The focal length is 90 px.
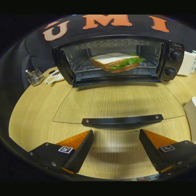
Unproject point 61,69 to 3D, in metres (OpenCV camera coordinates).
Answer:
(-0.127, -0.110, 0.264)

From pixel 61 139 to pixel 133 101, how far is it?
22.1 centimetres

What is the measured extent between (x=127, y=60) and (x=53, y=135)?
305mm

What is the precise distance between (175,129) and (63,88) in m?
0.418

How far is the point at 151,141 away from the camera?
84mm

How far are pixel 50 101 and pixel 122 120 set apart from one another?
0.915ft

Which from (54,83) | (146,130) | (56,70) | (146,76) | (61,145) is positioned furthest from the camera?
(56,70)

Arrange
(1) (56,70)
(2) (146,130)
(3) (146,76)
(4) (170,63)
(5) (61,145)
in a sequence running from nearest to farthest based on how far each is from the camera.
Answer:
(5) (61,145)
(2) (146,130)
(4) (170,63)
(3) (146,76)
(1) (56,70)

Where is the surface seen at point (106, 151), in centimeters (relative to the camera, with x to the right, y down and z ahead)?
(1.0, 11.9, 14.0)

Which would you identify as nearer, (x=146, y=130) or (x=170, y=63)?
(x=146, y=130)

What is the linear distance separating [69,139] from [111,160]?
0.294 feet

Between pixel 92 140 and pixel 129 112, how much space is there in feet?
0.384

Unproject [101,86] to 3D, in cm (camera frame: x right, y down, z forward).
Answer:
(1.2, -4.6, 30.6)

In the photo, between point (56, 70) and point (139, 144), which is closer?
point (139, 144)

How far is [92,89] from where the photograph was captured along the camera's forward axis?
11.94 inches

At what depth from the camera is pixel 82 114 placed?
22.8 centimetres

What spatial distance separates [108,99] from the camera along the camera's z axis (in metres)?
0.253

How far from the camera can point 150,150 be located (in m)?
0.077

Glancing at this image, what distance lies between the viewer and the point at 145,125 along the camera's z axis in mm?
163

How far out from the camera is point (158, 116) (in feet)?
0.508

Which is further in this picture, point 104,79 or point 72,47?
point 104,79

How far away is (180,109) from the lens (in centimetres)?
16.0

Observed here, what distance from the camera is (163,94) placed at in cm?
22.1
